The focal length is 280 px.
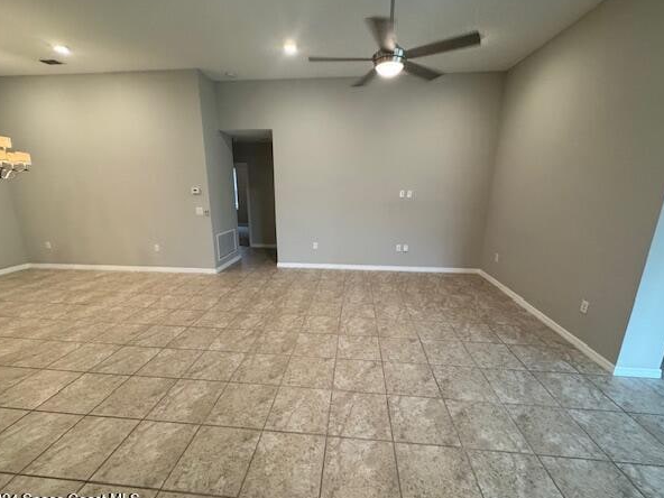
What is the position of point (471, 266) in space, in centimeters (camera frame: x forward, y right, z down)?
(496, 249, 32)

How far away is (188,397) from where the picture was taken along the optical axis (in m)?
2.04

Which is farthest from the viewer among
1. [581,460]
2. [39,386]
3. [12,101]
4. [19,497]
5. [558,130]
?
[12,101]

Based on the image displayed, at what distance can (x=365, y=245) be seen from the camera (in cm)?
506

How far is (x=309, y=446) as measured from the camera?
65.3 inches

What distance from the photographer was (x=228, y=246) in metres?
5.35

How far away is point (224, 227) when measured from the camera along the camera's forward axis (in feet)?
17.1

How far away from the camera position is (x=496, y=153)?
4.56 metres

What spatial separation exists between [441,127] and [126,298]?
5418 millimetres

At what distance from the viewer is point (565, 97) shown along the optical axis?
3.08 meters

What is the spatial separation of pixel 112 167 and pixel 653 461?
6.87m

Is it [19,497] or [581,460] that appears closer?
[19,497]

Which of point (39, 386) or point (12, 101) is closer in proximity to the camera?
point (39, 386)

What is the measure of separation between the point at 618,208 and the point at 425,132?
284 cm

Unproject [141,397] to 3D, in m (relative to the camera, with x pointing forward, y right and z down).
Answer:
(2.04, -1.44, 1.13)

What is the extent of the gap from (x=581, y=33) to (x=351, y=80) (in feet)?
9.24

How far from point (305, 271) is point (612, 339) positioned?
3929mm

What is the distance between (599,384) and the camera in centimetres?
225

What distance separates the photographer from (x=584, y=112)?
281cm

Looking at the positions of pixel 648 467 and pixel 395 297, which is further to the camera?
pixel 395 297

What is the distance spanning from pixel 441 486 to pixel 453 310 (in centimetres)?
235

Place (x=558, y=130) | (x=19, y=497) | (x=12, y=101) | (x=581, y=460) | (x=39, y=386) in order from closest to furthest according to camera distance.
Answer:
(x=19, y=497), (x=581, y=460), (x=39, y=386), (x=558, y=130), (x=12, y=101)

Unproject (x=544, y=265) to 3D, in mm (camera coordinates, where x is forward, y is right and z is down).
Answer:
(3306, 2512, 199)
